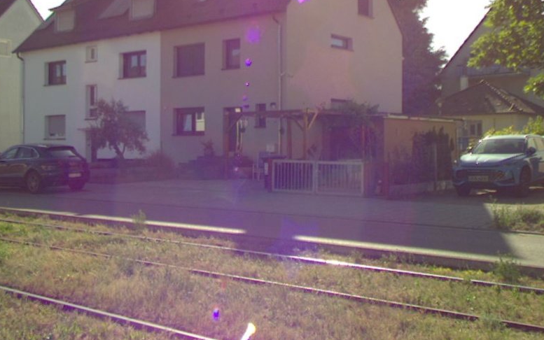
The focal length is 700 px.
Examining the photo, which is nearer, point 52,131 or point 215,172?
point 215,172

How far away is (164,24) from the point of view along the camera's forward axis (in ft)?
102

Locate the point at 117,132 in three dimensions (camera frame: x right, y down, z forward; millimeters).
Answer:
(-6055, -1419, 27034)

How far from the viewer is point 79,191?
75.3ft

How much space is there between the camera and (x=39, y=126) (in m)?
37.6

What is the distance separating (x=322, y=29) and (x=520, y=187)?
43.2 ft

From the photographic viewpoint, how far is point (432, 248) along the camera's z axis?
10.1 metres

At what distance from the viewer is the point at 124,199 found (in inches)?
771

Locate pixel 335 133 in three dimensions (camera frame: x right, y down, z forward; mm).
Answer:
(2630, -1534, 29520)

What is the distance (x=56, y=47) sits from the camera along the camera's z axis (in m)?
36.5

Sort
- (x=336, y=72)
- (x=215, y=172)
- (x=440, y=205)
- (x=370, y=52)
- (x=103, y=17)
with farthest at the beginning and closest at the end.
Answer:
(x=103, y=17), (x=370, y=52), (x=336, y=72), (x=215, y=172), (x=440, y=205)

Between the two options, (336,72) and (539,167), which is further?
(336,72)

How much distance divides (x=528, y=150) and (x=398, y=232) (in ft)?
30.4

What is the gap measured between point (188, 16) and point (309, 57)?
5.88 m

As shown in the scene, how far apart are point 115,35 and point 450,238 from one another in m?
25.5

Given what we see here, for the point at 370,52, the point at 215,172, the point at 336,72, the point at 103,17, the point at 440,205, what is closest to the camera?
the point at 440,205

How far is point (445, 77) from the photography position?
53.7 metres

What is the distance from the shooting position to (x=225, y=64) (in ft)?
97.0

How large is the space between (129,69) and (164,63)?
11.4 ft

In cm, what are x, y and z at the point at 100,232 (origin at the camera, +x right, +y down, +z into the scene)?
(-271, 96, 1097)

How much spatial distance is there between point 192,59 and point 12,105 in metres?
21.5

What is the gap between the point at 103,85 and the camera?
112ft
